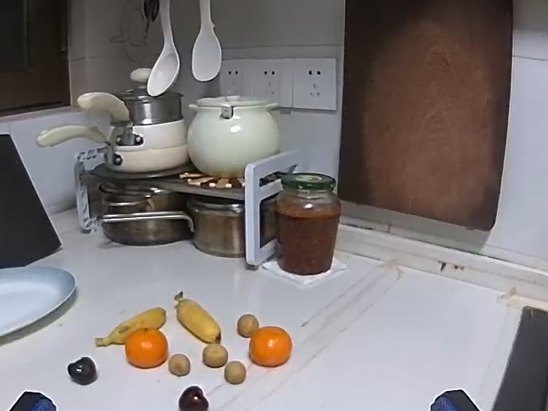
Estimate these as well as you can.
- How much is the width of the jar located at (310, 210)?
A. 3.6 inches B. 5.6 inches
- A
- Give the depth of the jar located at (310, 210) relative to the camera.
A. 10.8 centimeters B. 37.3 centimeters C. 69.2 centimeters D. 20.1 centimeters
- C
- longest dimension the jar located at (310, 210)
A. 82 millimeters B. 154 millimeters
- B
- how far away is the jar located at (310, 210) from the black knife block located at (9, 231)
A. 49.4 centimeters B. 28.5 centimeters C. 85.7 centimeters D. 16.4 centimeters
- A
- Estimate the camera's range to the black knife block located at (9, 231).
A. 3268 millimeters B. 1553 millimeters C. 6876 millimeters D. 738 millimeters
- D
